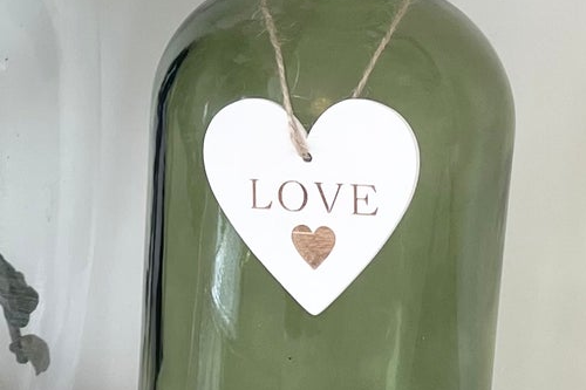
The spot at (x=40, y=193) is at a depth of 84.3 cm.
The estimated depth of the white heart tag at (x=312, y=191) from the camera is 76.9 cm.
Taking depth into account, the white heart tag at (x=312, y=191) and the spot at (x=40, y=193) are 10.3 cm apart.
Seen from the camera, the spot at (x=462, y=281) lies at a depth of 79.9 cm.
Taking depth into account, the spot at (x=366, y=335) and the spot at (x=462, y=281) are 3.3 cm apart.
